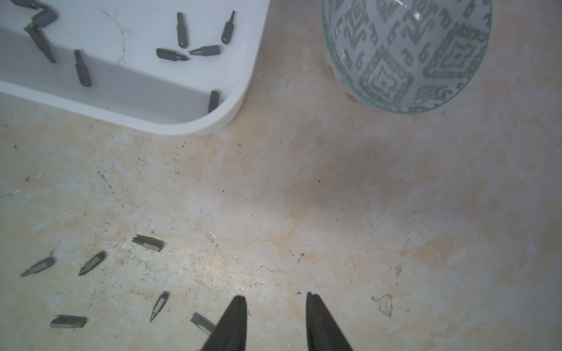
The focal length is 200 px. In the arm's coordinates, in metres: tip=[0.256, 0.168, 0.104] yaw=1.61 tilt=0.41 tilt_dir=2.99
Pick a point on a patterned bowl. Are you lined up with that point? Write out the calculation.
Patterned bowl: pixel (404, 51)
Where the gripper would land: (275, 235)
Gap right in the image ≈ 0.111 m
Gap up in the image ≈ 0.154 m
Image right, in the arm's axes = (cos(yaw), sin(yaw)) = (cos(1.61), sin(1.61)) = (-0.039, 0.999)
Image up, in the arm's axes = (-sin(yaw), cos(yaw)) = (-0.999, -0.039)
Move = gap right × image right + gap up × image up = 0.111 × (-0.039, 0.999) + 0.154 × (-0.999, -0.039) = (-0.158, 0.105) m
Goal = tip + move = (0.256, 0.168) + (-0.158, 0.105) = (0.098, 0.273) m
Length of the move = √((-0.158)² + 0.105²) = 0.190 m
Lined up (within 0.02 m)? 0.190 ≥ 0.02, so no
